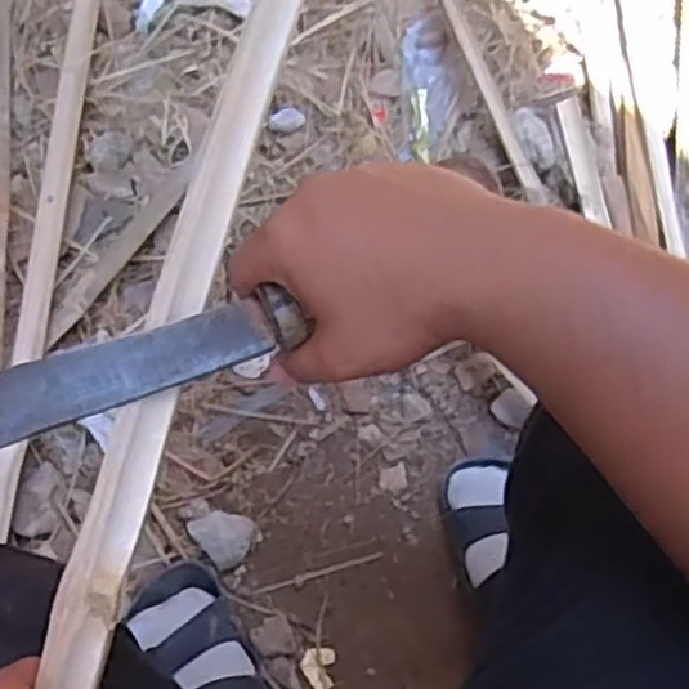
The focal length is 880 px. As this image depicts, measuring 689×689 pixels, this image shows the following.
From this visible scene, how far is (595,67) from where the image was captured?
0.924 metres

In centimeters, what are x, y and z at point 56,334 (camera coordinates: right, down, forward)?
(-26.9, -0.9, 80.7)

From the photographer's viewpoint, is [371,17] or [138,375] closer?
[138,375]

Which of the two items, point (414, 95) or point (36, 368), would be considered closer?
point (36, 368)

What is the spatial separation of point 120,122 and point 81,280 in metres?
0.194

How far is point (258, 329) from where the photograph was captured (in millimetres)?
396

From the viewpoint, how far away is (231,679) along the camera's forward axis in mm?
681

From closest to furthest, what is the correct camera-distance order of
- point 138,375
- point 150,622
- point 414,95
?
1. point 138,375
2. point 150,622
3. point 414,95

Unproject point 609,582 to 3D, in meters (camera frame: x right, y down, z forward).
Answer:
(0.114, 0.104, 0.382)

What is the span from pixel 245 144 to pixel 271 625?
46.5 cm

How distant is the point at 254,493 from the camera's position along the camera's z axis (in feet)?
2.618

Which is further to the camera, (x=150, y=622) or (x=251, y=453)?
(x=251, y=453)

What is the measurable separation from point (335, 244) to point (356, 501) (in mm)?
491

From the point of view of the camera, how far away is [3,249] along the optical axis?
32.75 inches

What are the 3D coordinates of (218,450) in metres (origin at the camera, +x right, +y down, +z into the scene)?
(-0.119, 0.099, 0.812)

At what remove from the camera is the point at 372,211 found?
0.348 m

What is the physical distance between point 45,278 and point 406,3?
477 millimetres

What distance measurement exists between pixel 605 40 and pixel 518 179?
0.190m

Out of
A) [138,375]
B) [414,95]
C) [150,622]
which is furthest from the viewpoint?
[414,95]

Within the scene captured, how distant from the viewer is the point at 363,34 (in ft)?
3.108

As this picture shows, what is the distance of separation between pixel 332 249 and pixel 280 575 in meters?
0.490

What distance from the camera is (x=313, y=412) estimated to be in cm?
83.7

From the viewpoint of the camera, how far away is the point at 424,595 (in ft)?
2.521
